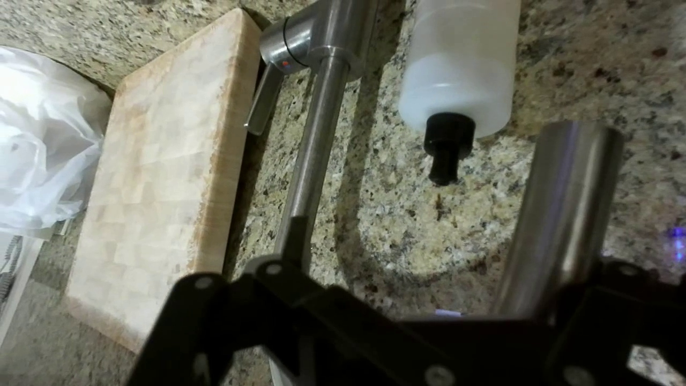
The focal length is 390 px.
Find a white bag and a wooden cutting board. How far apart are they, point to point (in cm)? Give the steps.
White bag: pixel (56, 106), depth ≈ 64.4 cm
Wooden cutting board: pixel (161, 205), depth ≈ 44.3 cm
Difference in the image plane ≈ 30.9 cm
Depth difference = 64.4 - 44.3 = 20.1 cm
Distance = √(difference in the image plane² + depth difference²) = √(30.9² + 20.1²) = 36.9 cm
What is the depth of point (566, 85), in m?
0.244
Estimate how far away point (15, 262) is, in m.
1.089
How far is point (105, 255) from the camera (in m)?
0.521
